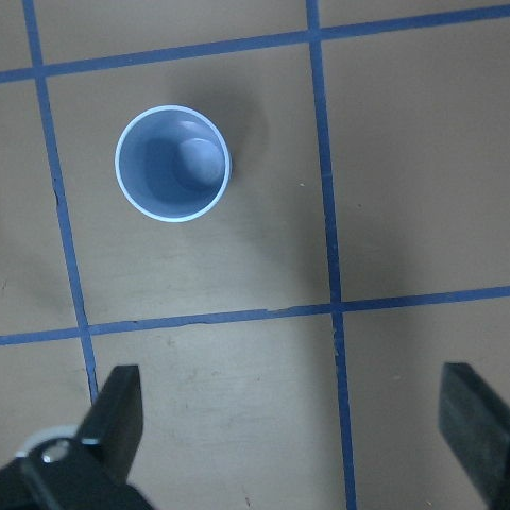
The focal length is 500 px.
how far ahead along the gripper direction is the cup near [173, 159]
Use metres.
0.291 metres.
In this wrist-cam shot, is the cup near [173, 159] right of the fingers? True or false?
False.
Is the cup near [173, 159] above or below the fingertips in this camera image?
Above.
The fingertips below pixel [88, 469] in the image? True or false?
False.
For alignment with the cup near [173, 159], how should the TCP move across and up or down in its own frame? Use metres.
0.088 metres to the left and 0.061 metres up.
